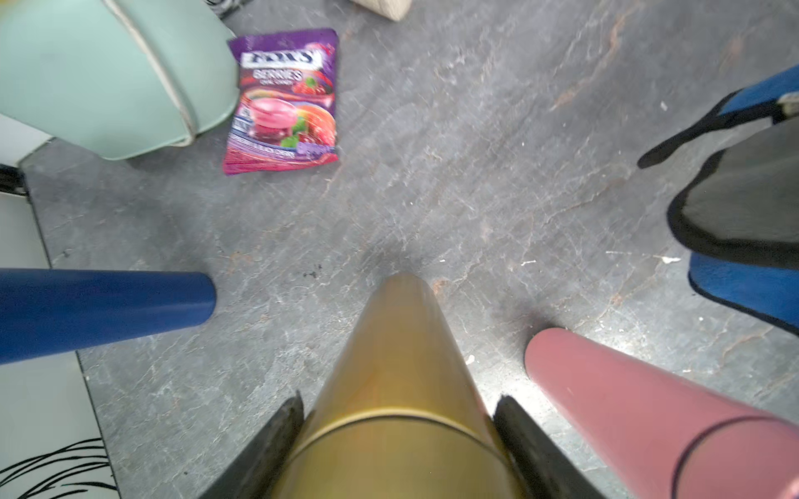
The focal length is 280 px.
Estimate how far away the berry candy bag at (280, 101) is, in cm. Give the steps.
Real size ≈ 16.3 cm
Endpoints: (280, 33), (280, 170)
Size in the image = 170 - 33 = 137 px
Distance = focal length · real size / size in the image = 280 · 16.3 / 137 = 33.3 cm
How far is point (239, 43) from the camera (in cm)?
33.7
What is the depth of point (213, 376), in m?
0.35
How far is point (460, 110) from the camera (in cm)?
32.5
